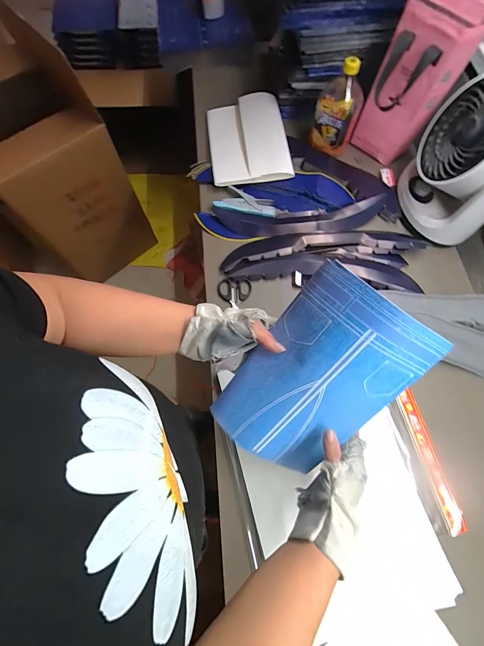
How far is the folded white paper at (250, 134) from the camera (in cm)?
94.1
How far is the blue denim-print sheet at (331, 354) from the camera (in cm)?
38.6
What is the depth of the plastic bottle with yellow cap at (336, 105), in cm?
71.9
